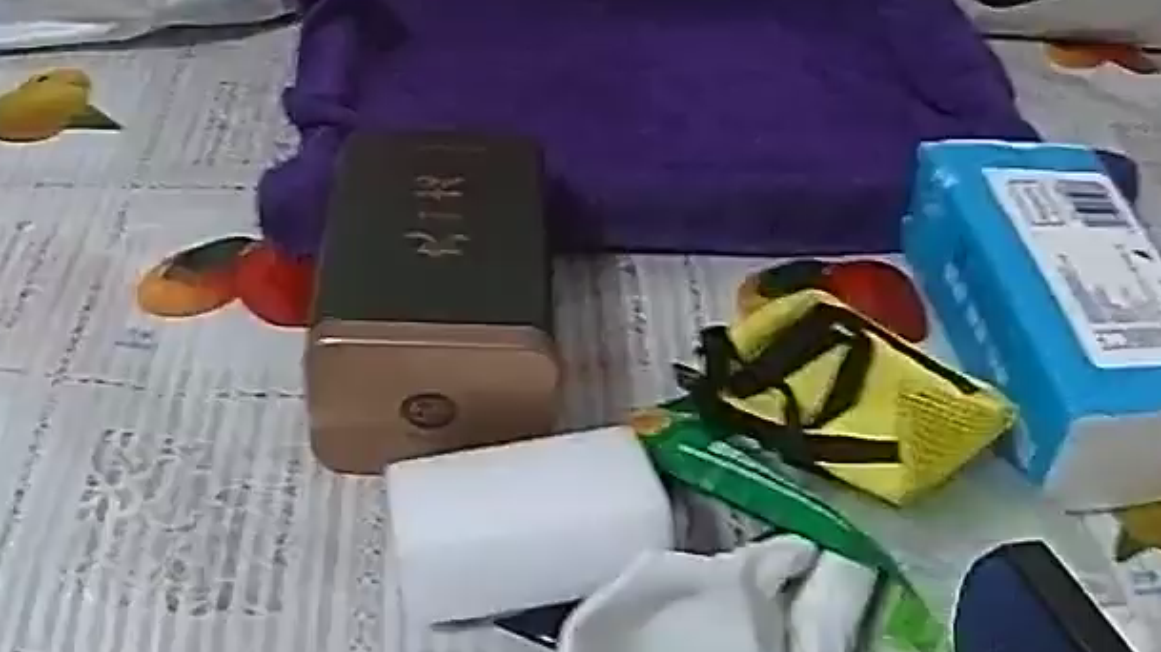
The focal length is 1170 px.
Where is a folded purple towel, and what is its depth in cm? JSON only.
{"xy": [660, 96], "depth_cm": 58.9}
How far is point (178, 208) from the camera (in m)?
0.51
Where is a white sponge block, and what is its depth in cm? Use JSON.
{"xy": [536, 506], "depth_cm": 33.5}
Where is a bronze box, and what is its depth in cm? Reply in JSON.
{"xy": [431, 305], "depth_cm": 37.4}
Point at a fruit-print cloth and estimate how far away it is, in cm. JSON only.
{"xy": [145, 515], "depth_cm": 37.5}
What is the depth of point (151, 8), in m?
0.59
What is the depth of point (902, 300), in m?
0.47
